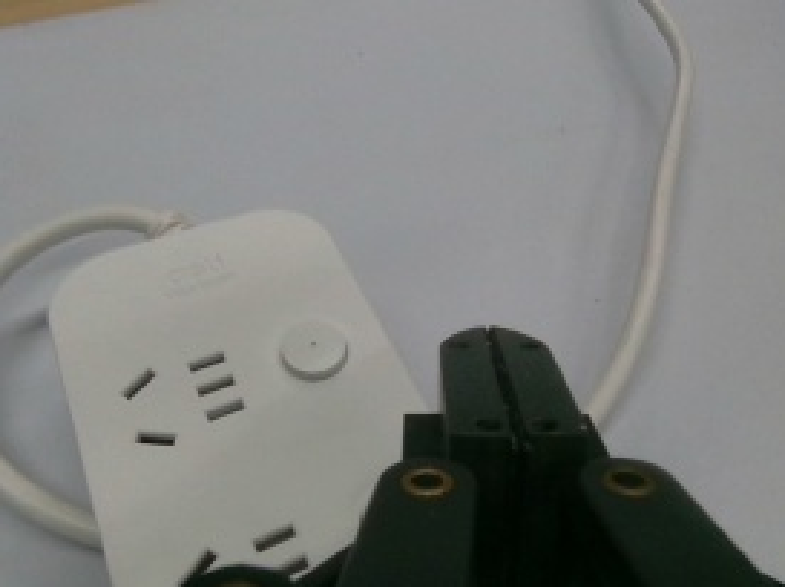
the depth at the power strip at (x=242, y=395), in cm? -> It's about 13.1 cm away.
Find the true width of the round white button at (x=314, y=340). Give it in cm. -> About 1.4 cm across.
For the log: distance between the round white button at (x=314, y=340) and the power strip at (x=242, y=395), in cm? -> Looks like 1.9 cm.
